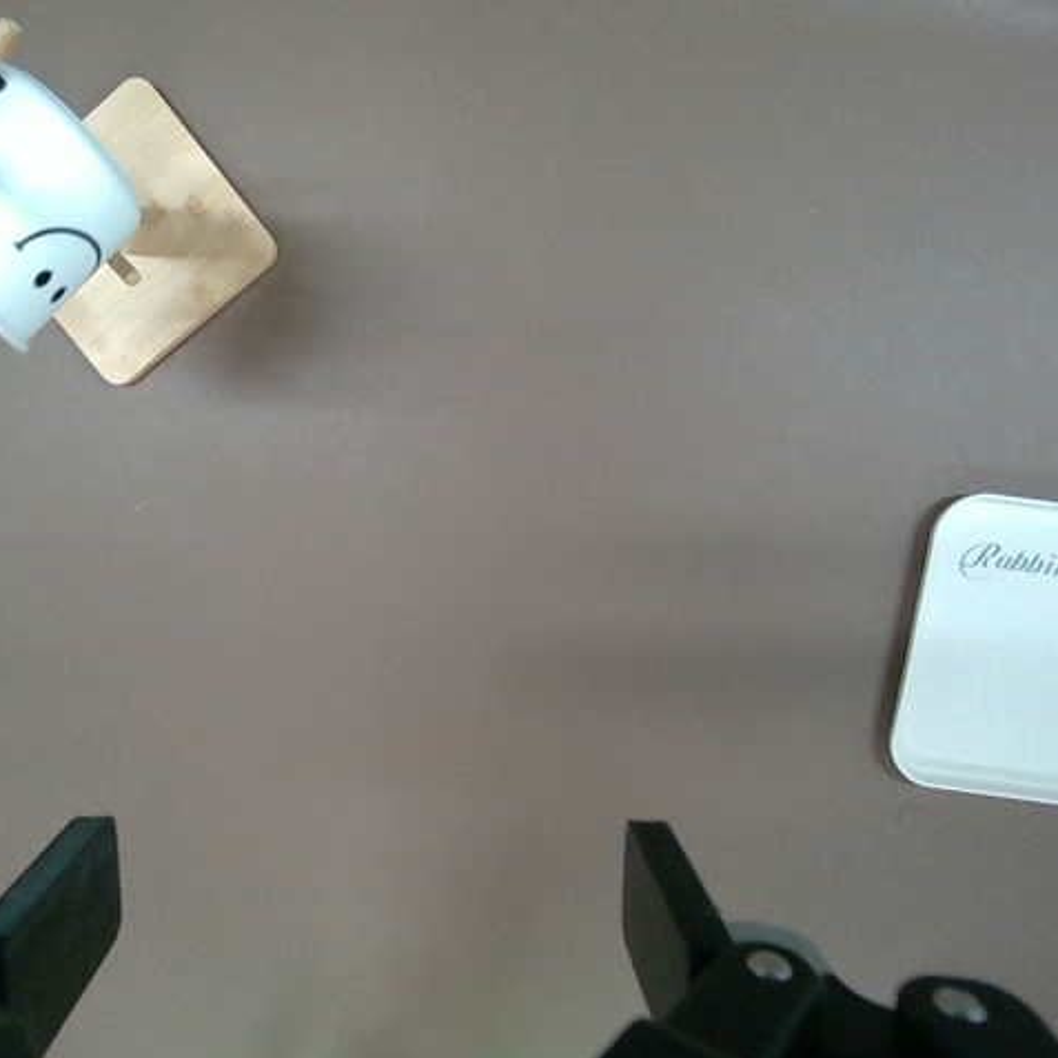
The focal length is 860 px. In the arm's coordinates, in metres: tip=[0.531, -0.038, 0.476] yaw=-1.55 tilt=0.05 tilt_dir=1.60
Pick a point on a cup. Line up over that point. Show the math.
Cup: at (9, 191)
Spot straight below the gripper: (445, 567)
Offset right in the image: about -0.160 m
Offset up in the image: about 0.188 m
Image right, in the arm's axes = (cos(yaw), sin(yaw)) = (cos(-1.55), sin(-1.55)) = (0.021, -1.000)
Image up, in the arm's axes = (-sin(yaw), cos(yaw)) = (1.000, 0.021)
Move = offset right * image right + offset up * image up = -0.160 * (0.021, -1.000) + 0.188 * (1.000, 0.021) = (0.185, 0.164) m
Target = tip + move = (0.531, -0.038) + (0.185, 0.164) = (0.716, 0.126) m
Distance to move = sqrt(0.185^2 + 0.164^2) = 0.247 m
Lined up to begin with (within 0.02 m)? 0.247 >= 0.02, so no
